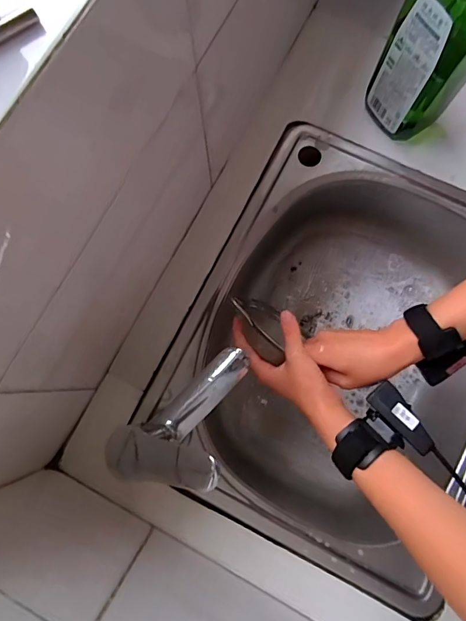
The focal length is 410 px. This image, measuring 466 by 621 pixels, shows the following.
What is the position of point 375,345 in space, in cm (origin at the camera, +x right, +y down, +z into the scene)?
(14.0, 3.4, 40.5)

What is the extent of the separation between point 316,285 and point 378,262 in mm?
109

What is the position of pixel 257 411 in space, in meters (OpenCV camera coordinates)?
(0.038, 0.153, 0.634)

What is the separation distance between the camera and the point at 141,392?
1.640 ft

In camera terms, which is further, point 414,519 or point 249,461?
point 249,461

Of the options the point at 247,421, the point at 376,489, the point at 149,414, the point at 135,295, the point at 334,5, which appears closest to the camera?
the point at 376,489

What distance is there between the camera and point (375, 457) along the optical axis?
366 mm

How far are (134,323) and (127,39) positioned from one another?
39.1cm

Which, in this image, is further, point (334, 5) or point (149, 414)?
point (334, 5)

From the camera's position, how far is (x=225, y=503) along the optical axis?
1.544ft

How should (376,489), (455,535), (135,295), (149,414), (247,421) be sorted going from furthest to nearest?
(247,421)
(135,295)
(149,414)
(376,489)
(455,535)

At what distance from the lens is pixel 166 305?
21.68 inches

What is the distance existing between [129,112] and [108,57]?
0.241ft

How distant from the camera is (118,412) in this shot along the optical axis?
49.6 centimetres

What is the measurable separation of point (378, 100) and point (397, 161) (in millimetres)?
83

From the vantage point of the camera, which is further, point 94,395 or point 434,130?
point 434,130

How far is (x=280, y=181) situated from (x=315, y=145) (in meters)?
0.069

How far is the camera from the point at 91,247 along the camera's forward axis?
571 mm

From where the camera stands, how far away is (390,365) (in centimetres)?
39.9

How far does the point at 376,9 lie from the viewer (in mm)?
709

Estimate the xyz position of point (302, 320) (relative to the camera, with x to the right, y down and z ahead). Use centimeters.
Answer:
(11.1, 1.5, 65.8)

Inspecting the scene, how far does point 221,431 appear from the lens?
1.890ft

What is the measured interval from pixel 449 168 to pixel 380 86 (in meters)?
0.145
